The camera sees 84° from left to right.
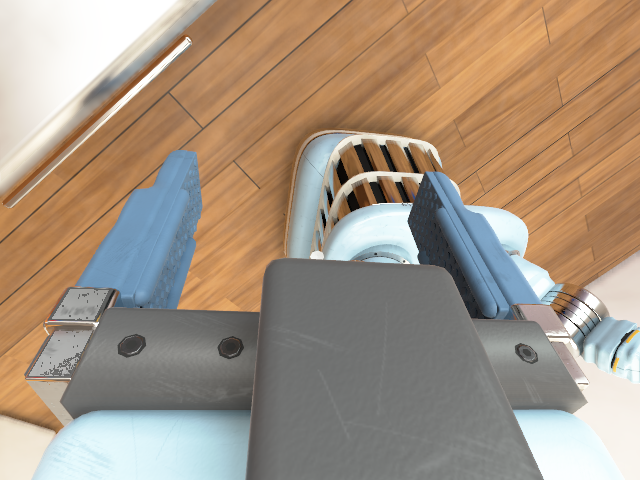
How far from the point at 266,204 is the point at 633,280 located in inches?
74.99

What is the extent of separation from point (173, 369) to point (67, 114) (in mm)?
101

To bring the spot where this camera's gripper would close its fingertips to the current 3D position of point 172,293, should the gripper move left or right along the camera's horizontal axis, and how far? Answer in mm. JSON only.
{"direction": "left", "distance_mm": 44}

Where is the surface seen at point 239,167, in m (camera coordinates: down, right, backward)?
(-0.216, -0.240, -1.058)

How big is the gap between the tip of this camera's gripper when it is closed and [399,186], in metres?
0.77

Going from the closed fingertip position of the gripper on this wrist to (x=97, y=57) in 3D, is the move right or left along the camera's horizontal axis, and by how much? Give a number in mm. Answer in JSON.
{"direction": "left", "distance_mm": 65}

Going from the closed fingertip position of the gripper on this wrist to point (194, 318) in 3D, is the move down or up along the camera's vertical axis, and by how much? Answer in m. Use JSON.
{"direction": "down", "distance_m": 0.038}

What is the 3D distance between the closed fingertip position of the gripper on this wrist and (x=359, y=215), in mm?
535

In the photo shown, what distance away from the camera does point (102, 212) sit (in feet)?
3.34

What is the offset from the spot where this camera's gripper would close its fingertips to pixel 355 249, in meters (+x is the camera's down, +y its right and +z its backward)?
(0.041, 0.073, -0.534)

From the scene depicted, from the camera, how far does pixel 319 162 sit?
949 mm

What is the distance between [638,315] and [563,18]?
1431 mm

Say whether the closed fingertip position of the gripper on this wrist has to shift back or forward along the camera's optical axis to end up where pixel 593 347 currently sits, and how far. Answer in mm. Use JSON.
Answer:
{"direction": "forward", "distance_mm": 481}

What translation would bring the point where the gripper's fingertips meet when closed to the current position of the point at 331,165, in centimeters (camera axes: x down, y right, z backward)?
(-17.5, 3.4, -78.3)

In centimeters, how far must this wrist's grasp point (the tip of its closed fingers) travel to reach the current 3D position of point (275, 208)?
101.8

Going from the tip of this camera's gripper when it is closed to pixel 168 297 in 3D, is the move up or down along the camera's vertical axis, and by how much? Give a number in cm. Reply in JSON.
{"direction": "down", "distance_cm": 4.1}

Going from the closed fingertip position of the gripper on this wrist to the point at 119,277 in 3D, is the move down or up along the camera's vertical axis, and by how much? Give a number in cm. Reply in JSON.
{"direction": "down", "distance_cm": 3.2}

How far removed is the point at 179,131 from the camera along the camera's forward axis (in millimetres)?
962

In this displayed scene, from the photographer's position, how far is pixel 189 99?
0.93 meters

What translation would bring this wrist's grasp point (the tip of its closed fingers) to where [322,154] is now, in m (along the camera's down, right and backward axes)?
(-0.205, 0.010, -0.789)
